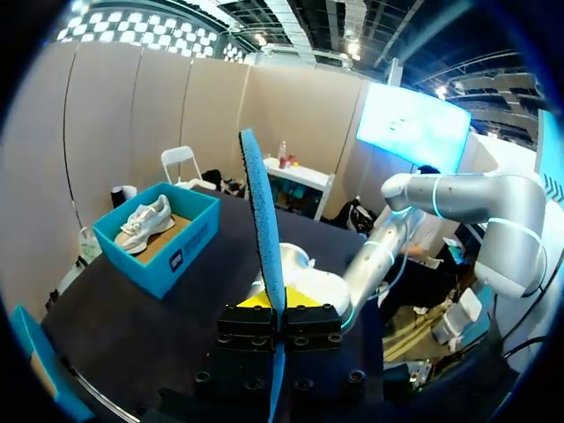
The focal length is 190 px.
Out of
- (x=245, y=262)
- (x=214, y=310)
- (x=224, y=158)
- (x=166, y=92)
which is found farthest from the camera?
(x=224, y=158)

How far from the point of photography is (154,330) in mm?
316

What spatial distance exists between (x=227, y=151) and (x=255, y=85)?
100.1 centimetres

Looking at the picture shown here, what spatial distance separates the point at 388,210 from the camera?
1.21 m

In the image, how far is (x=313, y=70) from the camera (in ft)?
5.41

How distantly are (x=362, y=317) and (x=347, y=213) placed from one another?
1.23 metres

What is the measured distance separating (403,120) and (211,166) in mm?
2388

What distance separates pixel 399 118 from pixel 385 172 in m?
0.65

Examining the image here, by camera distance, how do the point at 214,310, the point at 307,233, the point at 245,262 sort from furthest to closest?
the point at 307,233
the point at 245,262
the point at 214,310

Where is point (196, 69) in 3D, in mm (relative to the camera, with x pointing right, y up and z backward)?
(-1019, 1787, -1571)

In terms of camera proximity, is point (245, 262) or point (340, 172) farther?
point (340, 172)

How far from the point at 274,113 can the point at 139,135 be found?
5.226 feet

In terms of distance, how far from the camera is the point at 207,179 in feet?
6.67

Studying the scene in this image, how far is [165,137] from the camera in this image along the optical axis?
1.75 meters

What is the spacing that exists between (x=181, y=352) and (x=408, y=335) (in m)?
1.79

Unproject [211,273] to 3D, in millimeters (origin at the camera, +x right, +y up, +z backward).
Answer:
(-214, -178, -527)

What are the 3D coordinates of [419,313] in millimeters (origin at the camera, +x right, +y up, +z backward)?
(1442, -1017, -1341)

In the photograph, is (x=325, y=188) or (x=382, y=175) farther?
(x=382, y=175)

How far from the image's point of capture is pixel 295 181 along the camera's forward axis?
5.460 ft

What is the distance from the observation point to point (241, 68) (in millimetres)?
1857

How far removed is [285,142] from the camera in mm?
2144

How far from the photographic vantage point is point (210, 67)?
1.65 meters

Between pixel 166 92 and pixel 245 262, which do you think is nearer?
pixel 245 262
